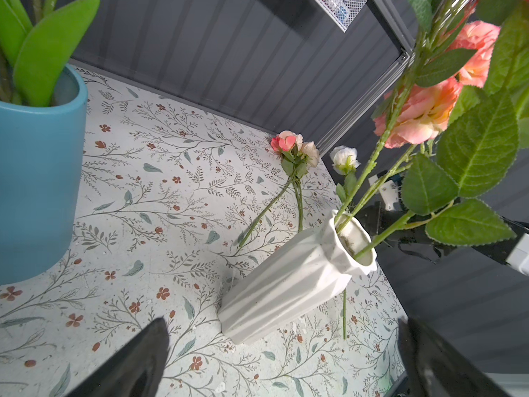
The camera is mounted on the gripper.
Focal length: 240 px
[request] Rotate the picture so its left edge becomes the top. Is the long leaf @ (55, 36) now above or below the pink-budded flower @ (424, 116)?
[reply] above
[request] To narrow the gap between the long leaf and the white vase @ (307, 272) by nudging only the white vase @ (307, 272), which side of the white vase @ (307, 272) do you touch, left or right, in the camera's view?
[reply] right
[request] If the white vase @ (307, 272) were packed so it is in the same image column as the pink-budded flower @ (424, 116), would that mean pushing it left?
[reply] no
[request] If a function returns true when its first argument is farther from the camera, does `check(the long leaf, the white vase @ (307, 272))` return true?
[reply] no
